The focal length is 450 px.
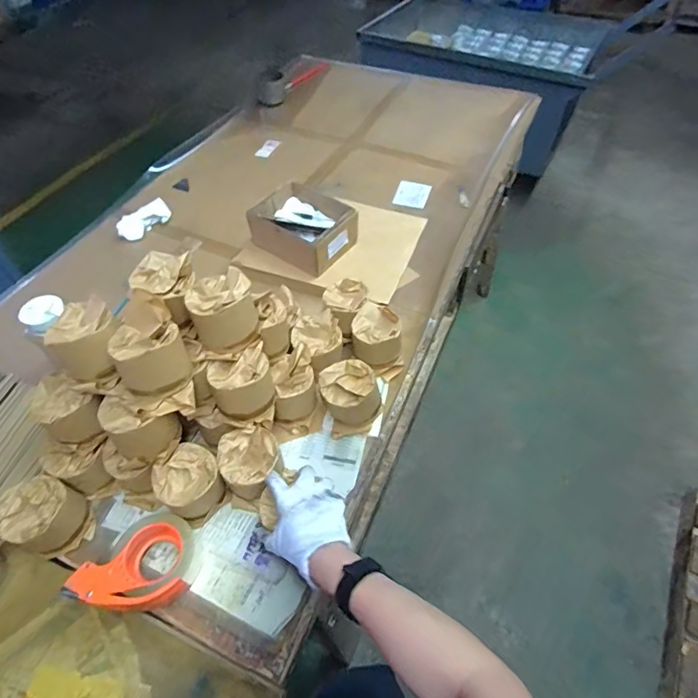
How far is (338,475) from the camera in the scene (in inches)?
30.04

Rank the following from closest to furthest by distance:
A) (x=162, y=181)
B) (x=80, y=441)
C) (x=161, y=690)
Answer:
1. (x=161, y=690)
2. (x=80, y=441)
3. (x=162, y=181)

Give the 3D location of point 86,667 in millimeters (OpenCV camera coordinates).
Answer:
(-354, 430, 607)

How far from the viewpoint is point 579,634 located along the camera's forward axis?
140.8 centimetres

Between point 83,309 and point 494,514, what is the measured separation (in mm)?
1423

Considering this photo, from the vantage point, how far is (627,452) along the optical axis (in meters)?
2.051

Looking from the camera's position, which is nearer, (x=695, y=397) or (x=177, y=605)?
(x=177, y=605)

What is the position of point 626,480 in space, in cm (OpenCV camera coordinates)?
(118.7, 56.0, 192.5)

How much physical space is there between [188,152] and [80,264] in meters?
0.509

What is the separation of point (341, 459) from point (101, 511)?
0.403 metres

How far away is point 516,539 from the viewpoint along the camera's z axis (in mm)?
1549

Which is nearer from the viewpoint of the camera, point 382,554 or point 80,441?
point 80,441

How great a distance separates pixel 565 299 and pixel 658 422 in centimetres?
82.4

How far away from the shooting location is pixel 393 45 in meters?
2.344

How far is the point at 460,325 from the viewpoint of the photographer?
2126 mm

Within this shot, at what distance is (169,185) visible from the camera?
129.9cm

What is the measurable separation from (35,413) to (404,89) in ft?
4.888

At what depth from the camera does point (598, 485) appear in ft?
6.144

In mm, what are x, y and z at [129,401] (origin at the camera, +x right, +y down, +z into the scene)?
(-320, 76, 657)

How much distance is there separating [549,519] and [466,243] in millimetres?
1131

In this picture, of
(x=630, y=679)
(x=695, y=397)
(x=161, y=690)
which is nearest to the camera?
(x=161, y=690)

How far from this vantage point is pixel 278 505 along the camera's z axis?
61.2cm

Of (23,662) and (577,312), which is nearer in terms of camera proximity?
(23,662)
